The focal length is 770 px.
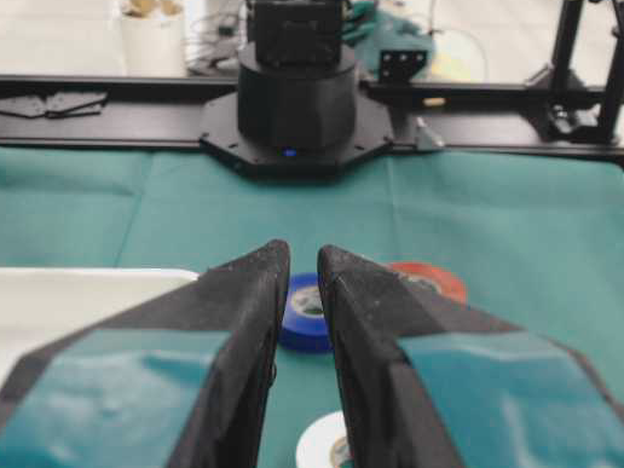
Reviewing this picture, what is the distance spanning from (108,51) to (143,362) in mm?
2976

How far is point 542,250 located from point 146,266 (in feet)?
1.13

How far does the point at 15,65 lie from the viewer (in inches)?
107.45

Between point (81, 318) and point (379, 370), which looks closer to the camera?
point (379, 370)

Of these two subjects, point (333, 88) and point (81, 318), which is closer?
point (81, 318)

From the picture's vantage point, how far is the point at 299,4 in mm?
745

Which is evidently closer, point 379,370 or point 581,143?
point 379,370

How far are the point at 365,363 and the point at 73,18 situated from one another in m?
3.38

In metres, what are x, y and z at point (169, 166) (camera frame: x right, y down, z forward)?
(-0.147, -0.070, 0.793)

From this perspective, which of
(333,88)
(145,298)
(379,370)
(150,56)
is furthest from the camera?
(150,56)

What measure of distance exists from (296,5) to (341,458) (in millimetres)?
459

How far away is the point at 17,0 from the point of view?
3403mm

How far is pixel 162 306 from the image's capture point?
0.378ft

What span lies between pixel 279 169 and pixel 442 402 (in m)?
0.69

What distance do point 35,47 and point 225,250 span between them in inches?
99.61

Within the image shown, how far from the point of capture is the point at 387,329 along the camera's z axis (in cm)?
10.6

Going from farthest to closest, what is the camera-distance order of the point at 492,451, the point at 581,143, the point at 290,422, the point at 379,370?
the point at 581,143, the point at 290,422, the point at 379,370, the point at 492,451

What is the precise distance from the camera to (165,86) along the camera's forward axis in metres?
0.93

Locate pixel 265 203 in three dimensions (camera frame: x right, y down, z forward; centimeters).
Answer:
(-4.5, -2.9, 73.6)

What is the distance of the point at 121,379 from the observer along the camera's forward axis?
82 mm

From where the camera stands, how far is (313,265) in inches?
25.66

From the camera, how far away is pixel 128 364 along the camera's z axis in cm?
8.6

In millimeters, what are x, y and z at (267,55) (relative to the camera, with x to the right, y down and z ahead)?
(-44, -180, 770)
